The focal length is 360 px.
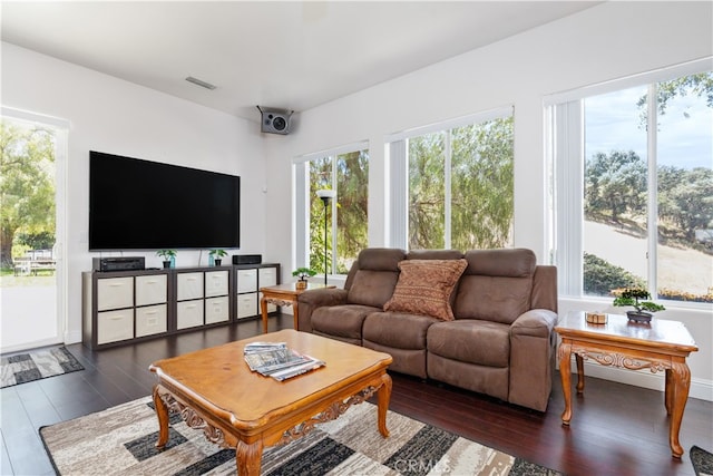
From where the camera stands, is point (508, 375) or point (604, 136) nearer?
point (508, 375)

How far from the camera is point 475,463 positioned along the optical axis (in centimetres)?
170

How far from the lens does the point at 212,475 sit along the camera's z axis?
5.33 ft

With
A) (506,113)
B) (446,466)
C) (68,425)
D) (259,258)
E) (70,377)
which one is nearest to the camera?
(446,466)

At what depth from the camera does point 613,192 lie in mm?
2887

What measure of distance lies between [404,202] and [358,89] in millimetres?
1543

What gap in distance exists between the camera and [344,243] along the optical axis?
15.8 ft

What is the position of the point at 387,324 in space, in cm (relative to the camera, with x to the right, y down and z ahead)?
(24, 67, 277)

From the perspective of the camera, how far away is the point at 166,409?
1.78 metres

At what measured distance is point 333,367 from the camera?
178cm

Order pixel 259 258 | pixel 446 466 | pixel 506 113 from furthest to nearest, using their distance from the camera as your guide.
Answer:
pixel 259 258 → pixel 506 113 → pixel 446 466

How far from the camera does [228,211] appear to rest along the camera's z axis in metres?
5.16

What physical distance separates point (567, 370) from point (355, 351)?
1222 mm

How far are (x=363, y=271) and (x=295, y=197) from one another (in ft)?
6.95

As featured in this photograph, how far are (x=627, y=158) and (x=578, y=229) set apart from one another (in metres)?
0.64

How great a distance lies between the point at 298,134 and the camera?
5.24 m

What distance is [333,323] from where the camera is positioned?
3.06 metres

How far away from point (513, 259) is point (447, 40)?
2.10 m

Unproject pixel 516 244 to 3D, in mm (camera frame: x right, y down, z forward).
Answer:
(1459, 61, 3281)

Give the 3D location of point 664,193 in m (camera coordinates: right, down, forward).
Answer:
(2.29, -0.33, 2.67)

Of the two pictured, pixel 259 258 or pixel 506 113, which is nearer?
pixel 506 113

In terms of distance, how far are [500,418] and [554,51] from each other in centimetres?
292

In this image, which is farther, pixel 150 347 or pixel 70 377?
pixel 150 347
